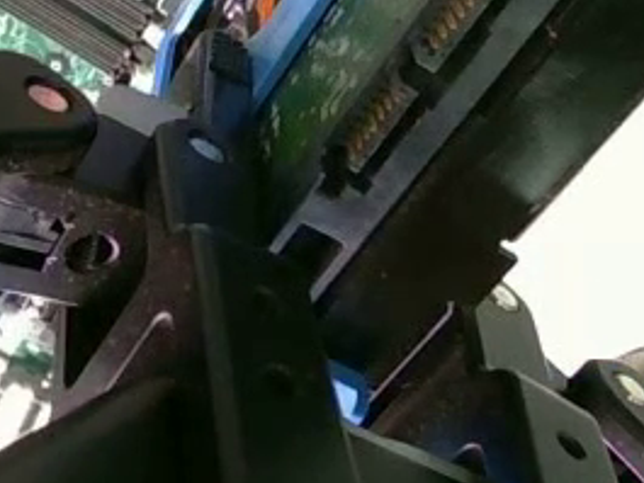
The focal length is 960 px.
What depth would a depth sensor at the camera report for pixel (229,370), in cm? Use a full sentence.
From where the picture was taken, pixel (229,370) is about 8.1cm away.
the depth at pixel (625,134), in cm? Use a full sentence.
In this image, the depth of pixel (625,134) is roughly 42.5cm.
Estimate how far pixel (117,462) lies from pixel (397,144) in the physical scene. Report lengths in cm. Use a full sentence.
distance from pixel (397,144) to pixel (117,462) is roughly 5.3cm
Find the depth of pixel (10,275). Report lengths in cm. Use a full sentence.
From the lens, pixel (10,275) is about 10.6cm away.
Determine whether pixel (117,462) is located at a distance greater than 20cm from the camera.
Nope
